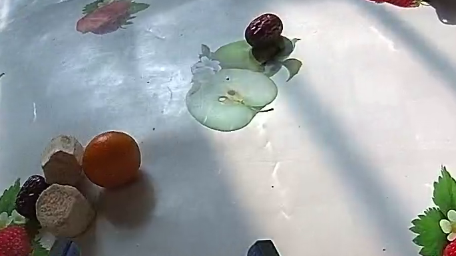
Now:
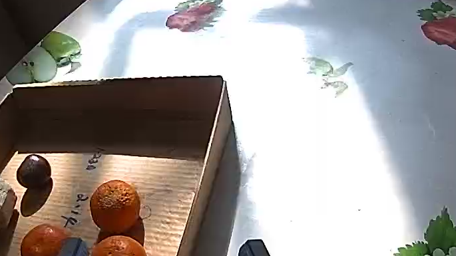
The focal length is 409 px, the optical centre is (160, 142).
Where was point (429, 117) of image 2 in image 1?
[39, 104]
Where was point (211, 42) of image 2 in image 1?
out of view
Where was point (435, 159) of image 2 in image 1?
[27, 139]
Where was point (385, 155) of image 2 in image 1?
out of view
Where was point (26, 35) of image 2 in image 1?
out of view
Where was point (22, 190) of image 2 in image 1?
out of view
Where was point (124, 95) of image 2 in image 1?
out of view
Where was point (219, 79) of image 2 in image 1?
out of view
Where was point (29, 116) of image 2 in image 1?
out of view
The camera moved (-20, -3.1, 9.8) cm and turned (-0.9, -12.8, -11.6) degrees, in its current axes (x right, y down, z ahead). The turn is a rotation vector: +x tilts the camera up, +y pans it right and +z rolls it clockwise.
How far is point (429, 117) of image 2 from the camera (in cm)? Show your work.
In image 1: (39, 104)
Lens distortion: too large to triangulate
Depth by eye ≈ 23.4 cm
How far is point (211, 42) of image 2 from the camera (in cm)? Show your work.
In image 1: out of view, so can't triangulate
Depth by eye ≈ 37.7 cm
